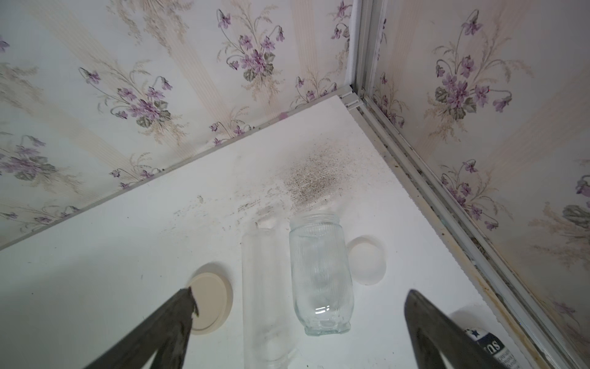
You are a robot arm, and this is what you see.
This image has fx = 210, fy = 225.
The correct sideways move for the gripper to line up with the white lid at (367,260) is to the right.
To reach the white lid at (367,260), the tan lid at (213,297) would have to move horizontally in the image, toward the right.
